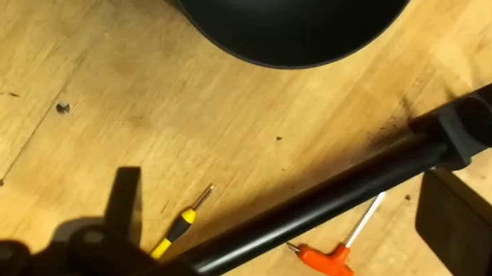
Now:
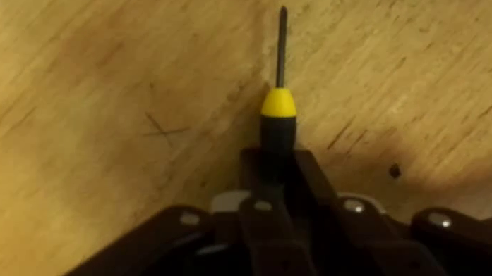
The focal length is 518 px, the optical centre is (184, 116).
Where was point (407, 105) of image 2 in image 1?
[192, 189]
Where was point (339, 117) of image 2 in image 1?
[164, 199]
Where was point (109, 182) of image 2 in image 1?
hidden
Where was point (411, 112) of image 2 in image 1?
[194, 191]
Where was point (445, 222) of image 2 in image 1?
on the gripper
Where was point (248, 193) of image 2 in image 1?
on the gripper
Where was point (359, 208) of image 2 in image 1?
on the gripper
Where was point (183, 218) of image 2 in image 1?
on the gripper
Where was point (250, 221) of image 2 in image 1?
on the gripper
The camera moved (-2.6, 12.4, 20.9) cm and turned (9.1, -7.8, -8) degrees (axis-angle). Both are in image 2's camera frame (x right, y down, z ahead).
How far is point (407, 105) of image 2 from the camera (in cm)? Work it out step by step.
In image 1: (192, 189)
Lens distortion: small
Without the rotation = (192, 189) rotated by (-9.1, 7.8, 8) degrees = (248, 282)
Shift in y = 282 - 105 = 177 px
Pixels from centre = 282 - 116 = 166 px
Depth = (focal length * move down - pixels from centre * move ahead) / shift = (518 * 12.4 - 166 * 20.9) / 177 = (6423.2 - 3469.4) / 177 = 2953.8 / 177 = 16.7 cm
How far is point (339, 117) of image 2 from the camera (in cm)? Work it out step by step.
In image 1: (164, 199)
Lens distortion: small
Without the rotation = (164, 199) rotated by (-9.1, 7.8, 8) degrees = (217, 288)
Shift in y = 288 - 117 = 171 px
Pixels from centre = 288 - 116 = 172 px
Depth = (focal length * move down - pixels from centre * move ahead) / shift = (518 * 12.4 - 172 * 20.9) / 171 = (6423.2 - 3594.8) / 171 = 2828.4 / 171 = 16.5 cm
